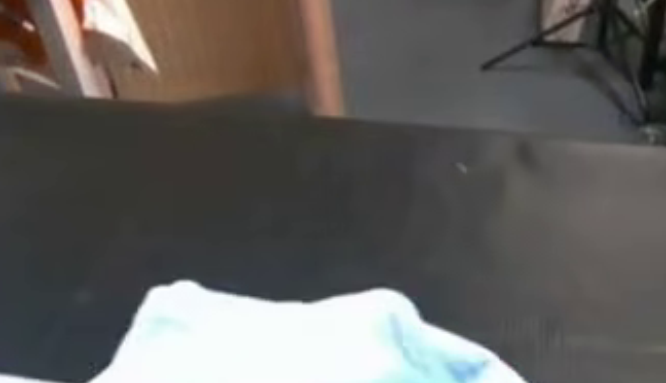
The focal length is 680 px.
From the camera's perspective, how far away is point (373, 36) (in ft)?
8.324

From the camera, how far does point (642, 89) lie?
6.442ft

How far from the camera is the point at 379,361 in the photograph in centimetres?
24.6

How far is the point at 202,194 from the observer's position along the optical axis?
13.47 inches

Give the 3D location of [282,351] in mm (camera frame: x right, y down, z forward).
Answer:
(-19, 61, 260)

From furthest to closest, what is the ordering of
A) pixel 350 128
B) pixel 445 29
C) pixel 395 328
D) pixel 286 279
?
pixel 445 29
pixel 350 128
pixel 286 279
pixel 395 328

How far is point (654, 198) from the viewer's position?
0.300m

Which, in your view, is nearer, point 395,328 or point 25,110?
point 395,328

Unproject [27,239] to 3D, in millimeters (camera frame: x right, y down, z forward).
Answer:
(-136, 23, 328)

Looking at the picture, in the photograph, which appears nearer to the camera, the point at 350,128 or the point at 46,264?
the point at 46,264

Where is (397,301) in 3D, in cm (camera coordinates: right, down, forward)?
(2.3, 3.9, 23.9)

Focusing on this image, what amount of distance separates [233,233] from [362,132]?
3.83 inches

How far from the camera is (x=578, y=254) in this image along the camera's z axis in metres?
0.276

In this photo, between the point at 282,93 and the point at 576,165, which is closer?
the point at 576,165

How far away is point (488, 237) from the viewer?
0.958 feet

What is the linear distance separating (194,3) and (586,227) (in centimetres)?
164.5

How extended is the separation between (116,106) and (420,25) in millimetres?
2260

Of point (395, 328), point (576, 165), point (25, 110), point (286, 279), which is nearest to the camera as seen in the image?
point (395, 328)

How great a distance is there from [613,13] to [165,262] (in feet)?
6.570

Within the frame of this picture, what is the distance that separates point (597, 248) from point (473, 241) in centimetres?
5.4

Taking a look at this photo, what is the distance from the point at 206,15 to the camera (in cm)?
182.3

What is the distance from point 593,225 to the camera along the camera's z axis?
0.290 meters

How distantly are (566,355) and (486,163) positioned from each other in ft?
0.416
